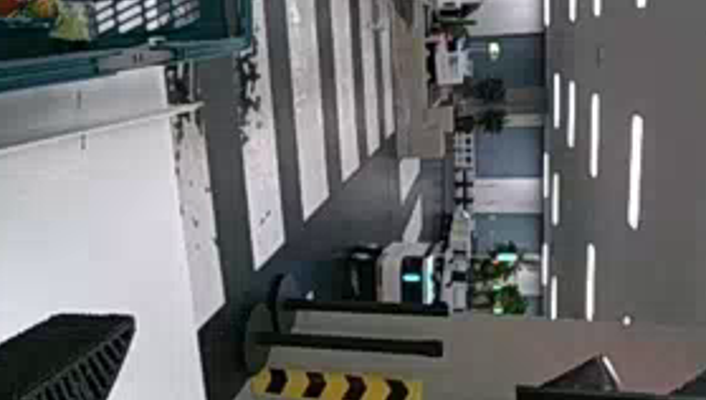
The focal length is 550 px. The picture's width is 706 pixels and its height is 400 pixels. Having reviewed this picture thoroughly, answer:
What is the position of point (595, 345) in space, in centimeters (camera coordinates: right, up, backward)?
(118.7, -70.8, -276.1)

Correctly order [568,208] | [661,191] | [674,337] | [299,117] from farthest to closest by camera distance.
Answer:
[568,208] → [661,191] → [299,117] → [674,337]

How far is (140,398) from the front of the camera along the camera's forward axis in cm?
57.0

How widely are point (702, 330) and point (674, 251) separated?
2263 mm

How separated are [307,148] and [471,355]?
5.016 ft

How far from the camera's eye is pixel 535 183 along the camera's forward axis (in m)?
12.379

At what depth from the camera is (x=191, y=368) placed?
26.21 inches

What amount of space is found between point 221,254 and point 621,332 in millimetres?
2030

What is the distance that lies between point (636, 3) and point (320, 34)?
4067 millimetres

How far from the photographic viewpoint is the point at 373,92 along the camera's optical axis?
529.1 centimetres

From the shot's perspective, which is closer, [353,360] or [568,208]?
[353,360]

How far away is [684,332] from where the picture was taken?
281.4 centimetres

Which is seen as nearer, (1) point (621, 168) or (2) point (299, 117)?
(2) point (299, 117)

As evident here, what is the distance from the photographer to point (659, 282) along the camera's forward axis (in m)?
5.268

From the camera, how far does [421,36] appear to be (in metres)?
7.343

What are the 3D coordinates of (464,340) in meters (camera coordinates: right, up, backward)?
(0.568, -0.714, -2.883)

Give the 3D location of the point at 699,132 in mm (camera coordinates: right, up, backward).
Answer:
(2645, 516, -4186)

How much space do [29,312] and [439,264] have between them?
4151mm

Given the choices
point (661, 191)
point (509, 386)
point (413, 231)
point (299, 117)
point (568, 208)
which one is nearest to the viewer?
point (509, 386)

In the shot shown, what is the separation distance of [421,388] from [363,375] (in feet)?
0.870

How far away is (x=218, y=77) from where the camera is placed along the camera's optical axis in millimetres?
2264

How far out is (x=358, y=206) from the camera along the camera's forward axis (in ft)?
15.468

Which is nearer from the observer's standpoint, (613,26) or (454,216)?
(613,26)
